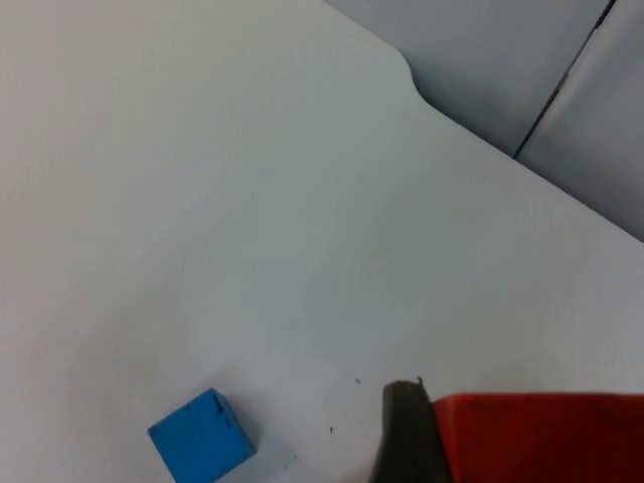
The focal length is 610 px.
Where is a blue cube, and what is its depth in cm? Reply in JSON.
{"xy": [202, 442], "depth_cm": 39.8}
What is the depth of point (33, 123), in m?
0.529
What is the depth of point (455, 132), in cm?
52.5
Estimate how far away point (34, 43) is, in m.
0.555
